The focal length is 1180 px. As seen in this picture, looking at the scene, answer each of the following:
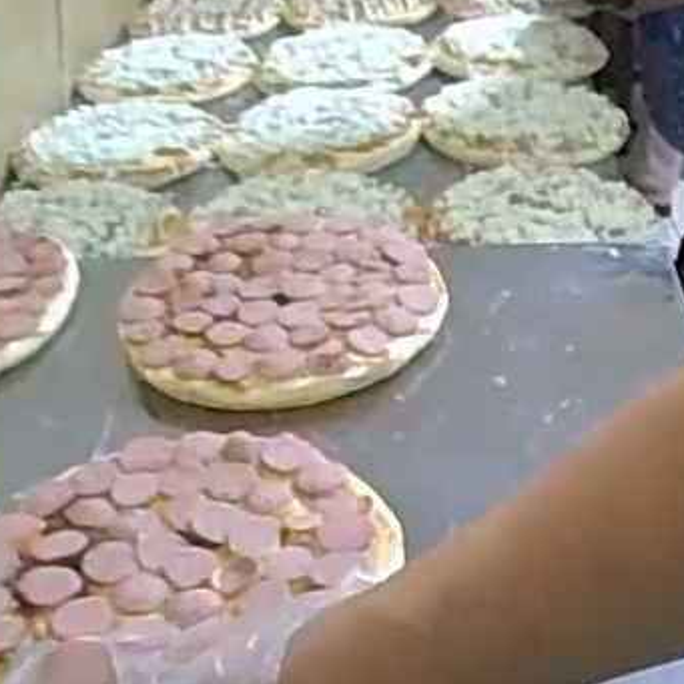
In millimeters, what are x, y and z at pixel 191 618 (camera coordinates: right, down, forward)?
(-67, 124, 530)

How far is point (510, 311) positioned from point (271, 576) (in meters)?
0.284

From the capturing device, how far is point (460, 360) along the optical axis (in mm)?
720

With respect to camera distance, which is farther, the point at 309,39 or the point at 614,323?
the point at 309,39

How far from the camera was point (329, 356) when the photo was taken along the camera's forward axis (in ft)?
2.254

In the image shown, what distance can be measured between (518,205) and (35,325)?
1.418ft

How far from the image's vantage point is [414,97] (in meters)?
1.286

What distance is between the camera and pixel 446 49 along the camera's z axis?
139.2 centimetres

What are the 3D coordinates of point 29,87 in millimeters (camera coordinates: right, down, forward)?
(-380, -310, 1458)

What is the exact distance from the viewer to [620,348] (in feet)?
2.311

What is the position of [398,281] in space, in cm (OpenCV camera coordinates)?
(3.6, -3.9, 75.3)

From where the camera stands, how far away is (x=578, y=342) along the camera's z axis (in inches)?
28.06

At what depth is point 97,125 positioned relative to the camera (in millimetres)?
1290

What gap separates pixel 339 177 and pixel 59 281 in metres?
0.368

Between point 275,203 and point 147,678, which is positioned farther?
point 275,203

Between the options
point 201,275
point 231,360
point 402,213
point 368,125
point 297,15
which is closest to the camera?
point 231,360

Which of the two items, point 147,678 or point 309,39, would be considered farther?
point 309,39

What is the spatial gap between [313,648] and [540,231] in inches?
27.14

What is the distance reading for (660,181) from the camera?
101.55 inches

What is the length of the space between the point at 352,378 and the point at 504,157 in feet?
1.739

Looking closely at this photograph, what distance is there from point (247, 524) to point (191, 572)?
0.127 feet

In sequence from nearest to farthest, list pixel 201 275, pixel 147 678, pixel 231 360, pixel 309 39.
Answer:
pixel 147 678, pixel 231 360, pixel 201 275, pixel 309 39

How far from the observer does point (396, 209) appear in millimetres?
1035
